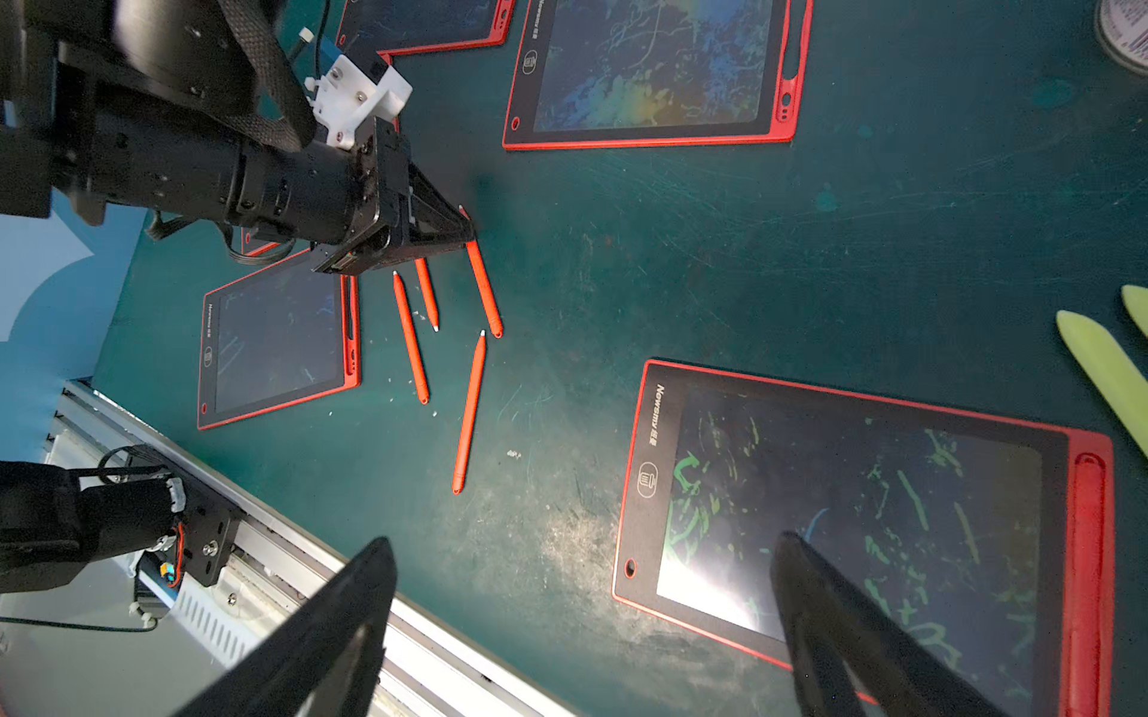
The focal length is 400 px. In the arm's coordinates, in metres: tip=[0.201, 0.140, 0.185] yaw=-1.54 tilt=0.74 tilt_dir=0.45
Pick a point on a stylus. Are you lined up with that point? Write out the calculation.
Stylus: pixel (480, 349)
Spot straight below the gripper: (675, 478)
Error right in the picture ≈ -0.147 m
Error up in the picture ≈ 0.085 m
Picture right, in the arm's axes = (cos(yaw), sin(yaw)) = (cos(-1.54), sin(-1.54)) = (0.031, -1.000)
Picture up, in the arm's axes = (-sin(yaw), cos(yaw)) = (1.000, 0.031)
Move = error right * picture right + error up * picture up = -0.147 * (0.031, -1.000) + 0.085 * (1.000, 0.031) = (0.080, 0.150) m
New position = tip + move = (0.201, 0.140) + (0.080, 0.150) = (0.281, 0.290) m
Distance to move = sqrt(0.080^2 + 0.150^2) = 0.170 m
Lined up (within 0.02 m)? 0.170 >= 0.02, so no
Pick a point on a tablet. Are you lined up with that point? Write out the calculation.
Tablet: pixel (281, 319)
Spot straight below the gripper: (675, 478)
Error right in the picture ≈ -0.386 m
Error up in the picture ≈ 0.125 m
Picture right, in the arm's axes = (cos(yaw), sin(yaw)) = (cos(-1.54), sin(-1.54)) = (0.031, -1.000)
Picture up, in the arm's axes = (-sin(yaw), cos(yaw)) = (1.000, 0.031)
Move = error right * picture right + error up * picture up = -0.386 * (0.031, -1.000) + 0.125 * (1.000, 0.031) = (0.113, 0.390) m
New position = tip + move = (0.201, 0.140) + (0.113, 0.390) = (0.314, 0.530) m
Distance to move = sqrt(0.113^2 + 0.390^2) = 0.406 m
Lined up (within 0.02 m)? 0.406 >= 0.02, so no
